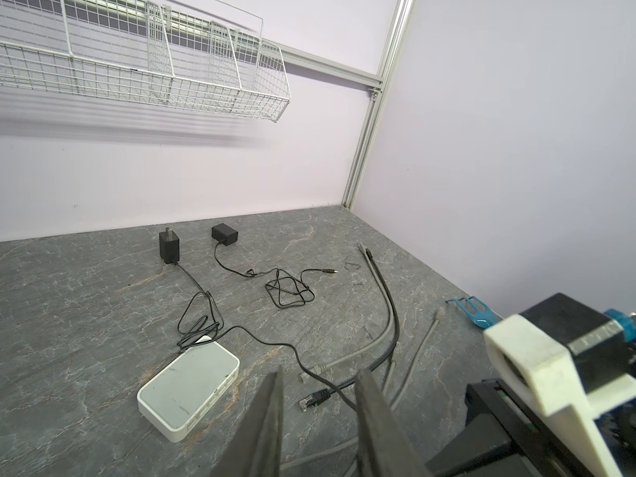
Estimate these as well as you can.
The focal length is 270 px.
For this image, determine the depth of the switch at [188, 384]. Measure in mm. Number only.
325
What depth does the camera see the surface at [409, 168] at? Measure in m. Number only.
0.854
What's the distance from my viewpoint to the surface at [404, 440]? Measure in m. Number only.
0.064
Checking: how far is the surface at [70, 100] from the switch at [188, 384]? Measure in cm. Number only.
49.9
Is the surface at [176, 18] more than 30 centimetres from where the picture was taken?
Yes
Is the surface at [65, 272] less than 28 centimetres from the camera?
No
